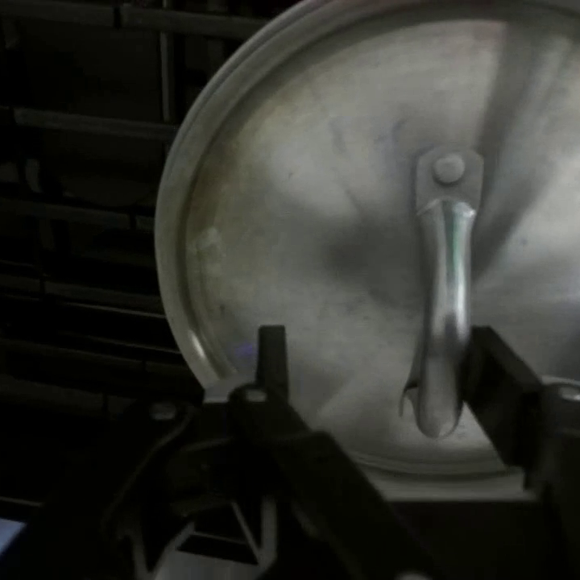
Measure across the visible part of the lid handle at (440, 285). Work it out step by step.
Actual span ≈ 8.7 cm
Edge pixels: (429, 436), (451, 149)
Apparent span = sqrt((451 - 429)^2 + (436 - 149)^2) = 288 px
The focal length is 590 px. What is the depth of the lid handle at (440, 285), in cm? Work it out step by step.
Depth = focal length * actual span / apparent span = 590 * 8.7 / 288 = 17.8 cm
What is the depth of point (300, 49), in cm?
17.3
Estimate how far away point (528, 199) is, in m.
0.18
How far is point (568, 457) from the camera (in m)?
0.10
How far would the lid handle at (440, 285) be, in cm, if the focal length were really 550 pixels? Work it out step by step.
Depth = focal length * actual span / apparent span = 550 * 8.7 / 288 = 16.6 cm
